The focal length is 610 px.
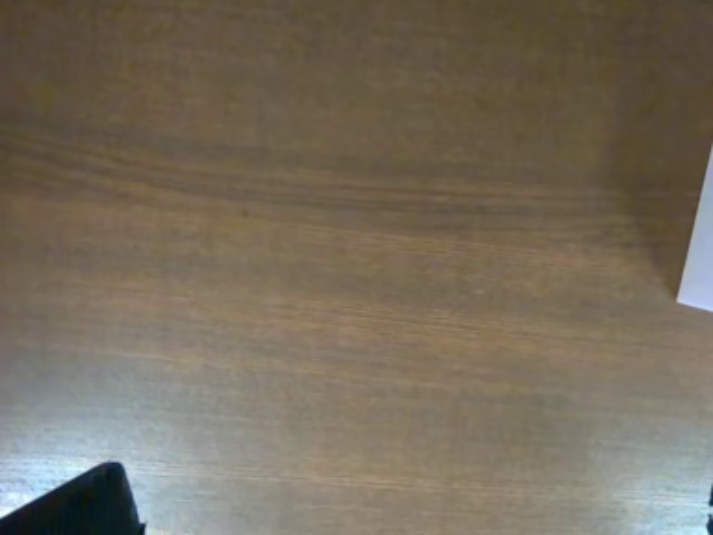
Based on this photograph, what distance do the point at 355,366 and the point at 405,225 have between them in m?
0.10

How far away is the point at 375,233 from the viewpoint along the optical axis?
0.39 meters

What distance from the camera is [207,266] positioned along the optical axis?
1.322 ft

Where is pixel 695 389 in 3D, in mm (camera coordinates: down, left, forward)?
(80, -221, 367)

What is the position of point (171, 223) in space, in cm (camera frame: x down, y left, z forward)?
(-2.8, 11.7, 40.4)

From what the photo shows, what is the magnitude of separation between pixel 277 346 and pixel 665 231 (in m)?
0.26

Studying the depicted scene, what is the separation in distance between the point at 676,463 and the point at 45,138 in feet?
1.51

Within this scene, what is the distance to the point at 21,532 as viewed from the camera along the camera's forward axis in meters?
0.07

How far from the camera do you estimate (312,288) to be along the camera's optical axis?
1.296ft

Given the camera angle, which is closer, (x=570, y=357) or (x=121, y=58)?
(x=570, y=357)

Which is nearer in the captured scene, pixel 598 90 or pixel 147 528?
pixel 598 90

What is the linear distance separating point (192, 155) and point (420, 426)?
0.23 metres

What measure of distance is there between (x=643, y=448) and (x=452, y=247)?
183 millimetres

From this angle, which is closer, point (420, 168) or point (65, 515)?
point (65, 515)

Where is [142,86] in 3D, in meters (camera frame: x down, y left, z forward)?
(-0.114, 0.134, 0.403)

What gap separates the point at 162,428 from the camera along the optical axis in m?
0.41

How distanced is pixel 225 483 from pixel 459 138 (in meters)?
0.27

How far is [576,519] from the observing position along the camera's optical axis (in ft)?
1.25

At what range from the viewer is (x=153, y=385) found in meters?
0.41

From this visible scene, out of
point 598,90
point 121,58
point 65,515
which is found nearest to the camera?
point 65,515

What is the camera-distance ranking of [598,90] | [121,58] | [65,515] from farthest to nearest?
[121,58] > [598,90] > [65,515]

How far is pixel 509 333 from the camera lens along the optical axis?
1.249 feet

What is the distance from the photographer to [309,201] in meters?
0.39
